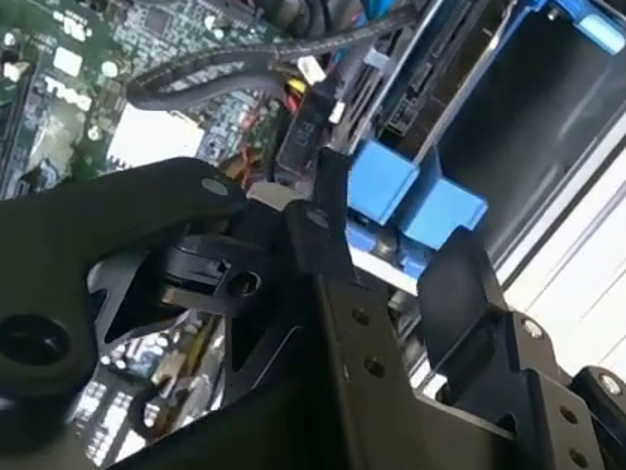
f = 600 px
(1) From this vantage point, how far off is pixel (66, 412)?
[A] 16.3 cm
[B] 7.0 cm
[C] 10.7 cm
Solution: [B]
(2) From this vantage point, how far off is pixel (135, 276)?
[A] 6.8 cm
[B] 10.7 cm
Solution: [B]
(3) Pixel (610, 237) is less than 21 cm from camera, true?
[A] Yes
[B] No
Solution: [B]
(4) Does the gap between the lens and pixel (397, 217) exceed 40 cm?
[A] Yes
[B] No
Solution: [B]
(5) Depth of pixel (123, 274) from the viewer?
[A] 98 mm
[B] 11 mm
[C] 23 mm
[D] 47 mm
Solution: [A]
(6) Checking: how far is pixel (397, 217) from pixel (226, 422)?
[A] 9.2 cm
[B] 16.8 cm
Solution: [B]
